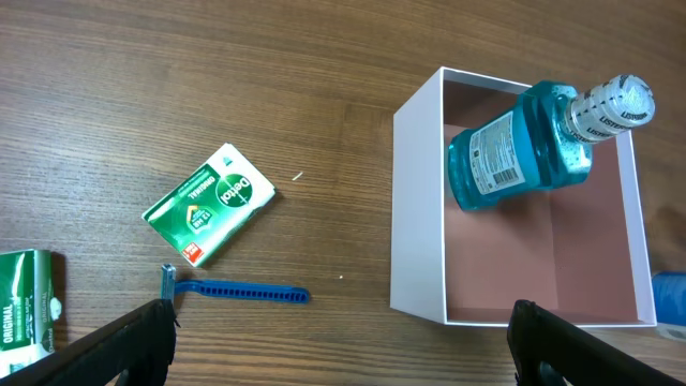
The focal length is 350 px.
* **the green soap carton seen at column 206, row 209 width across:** 5 centimetres
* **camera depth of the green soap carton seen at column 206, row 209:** 27 centimetres
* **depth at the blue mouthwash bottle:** 25 centimetres
